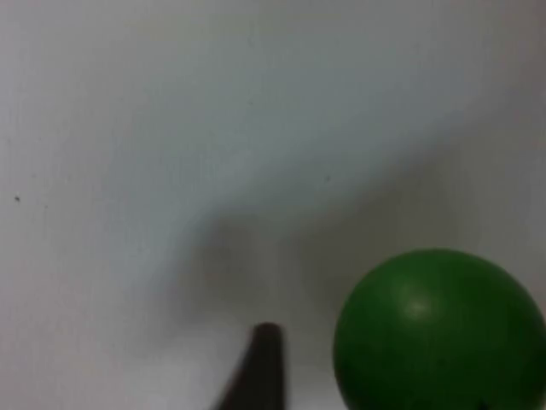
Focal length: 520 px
The green ball at (439, 330) sits 105 mm from the camera.
Pixel (470, 379) sits 103 mm from the camera.
Pixel (329, 162) sits 128 mm from the camera.
Pixel (281, 241) sits 130 mm from the camera.
